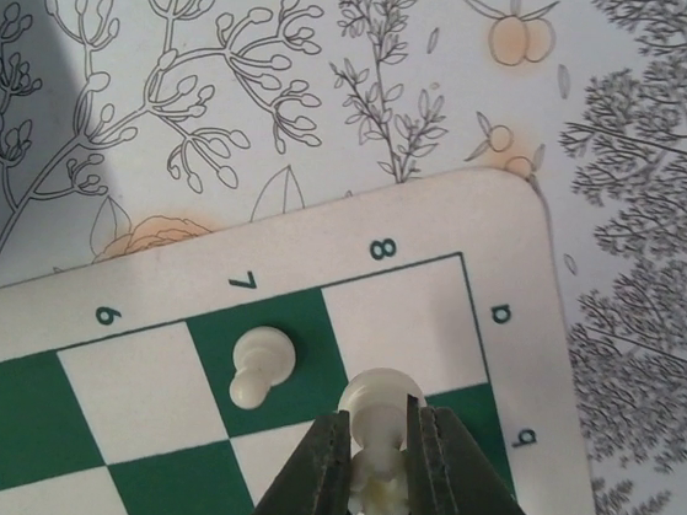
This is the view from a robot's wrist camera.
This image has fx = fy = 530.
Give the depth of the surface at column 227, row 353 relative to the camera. Approximately 0.143 metres.
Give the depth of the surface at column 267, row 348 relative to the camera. Approximately 0.135 metres.
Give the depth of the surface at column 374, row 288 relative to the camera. Approximately 0.136 metres.
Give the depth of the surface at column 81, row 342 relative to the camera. Approximately 0.145 metres.
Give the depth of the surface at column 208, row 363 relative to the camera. Approximately 0.144 metres.
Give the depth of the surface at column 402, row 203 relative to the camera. Approximately 0.130 metres.
